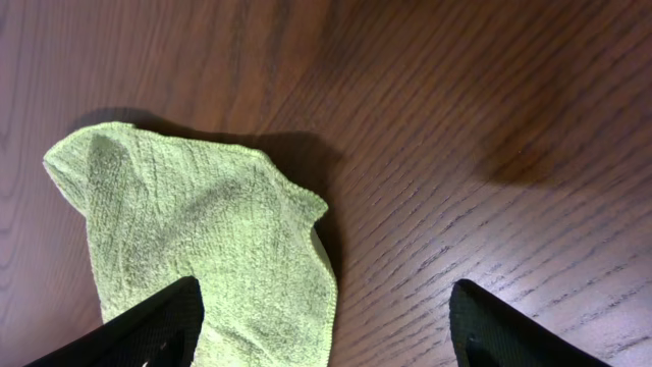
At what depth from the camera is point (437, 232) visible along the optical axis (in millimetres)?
132

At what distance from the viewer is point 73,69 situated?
9.30 inches

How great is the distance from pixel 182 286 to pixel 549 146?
116 mm

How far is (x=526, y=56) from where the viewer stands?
0.330 ft

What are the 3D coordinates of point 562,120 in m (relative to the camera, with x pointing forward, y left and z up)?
(0.101, -0.074, 0.019)

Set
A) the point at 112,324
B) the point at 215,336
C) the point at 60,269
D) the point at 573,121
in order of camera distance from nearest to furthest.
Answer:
the point at 112,324, the point at 573,121, the point at 215,336, the point at 60,269

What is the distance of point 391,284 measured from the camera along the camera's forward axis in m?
0.151

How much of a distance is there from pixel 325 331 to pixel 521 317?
116 mm

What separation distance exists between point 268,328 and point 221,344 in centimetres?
6.1

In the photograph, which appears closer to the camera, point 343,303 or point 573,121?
point 573,121

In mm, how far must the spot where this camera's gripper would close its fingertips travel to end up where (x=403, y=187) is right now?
61

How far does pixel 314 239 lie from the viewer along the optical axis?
0.150 meters

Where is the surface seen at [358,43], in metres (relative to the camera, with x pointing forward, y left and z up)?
(0.126, -0.013, 0.053)

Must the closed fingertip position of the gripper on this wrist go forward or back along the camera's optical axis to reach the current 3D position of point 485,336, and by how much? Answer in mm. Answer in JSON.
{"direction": "back", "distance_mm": 19}

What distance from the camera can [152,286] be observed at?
211 millimetres

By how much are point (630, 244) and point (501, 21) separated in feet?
0.260

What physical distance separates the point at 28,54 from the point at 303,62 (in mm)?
267

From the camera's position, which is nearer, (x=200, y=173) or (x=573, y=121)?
(x=573, y=121)

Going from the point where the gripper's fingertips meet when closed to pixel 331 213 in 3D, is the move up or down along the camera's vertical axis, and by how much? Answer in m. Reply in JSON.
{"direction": "up", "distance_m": 0.020}

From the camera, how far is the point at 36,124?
0.298 metres

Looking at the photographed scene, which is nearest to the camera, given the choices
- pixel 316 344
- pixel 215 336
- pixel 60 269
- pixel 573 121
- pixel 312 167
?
pixel 573 121

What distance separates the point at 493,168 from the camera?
0.376 ft

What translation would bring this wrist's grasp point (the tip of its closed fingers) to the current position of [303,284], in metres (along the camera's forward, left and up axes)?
(0.077, 0.010, -0.019)

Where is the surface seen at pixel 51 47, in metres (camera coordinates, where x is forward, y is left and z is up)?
(0.243, 0.201, 0.100)

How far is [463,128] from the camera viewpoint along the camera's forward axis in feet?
0.380

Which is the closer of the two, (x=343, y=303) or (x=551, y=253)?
(x=551, y=253)

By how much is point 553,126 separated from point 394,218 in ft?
0.213
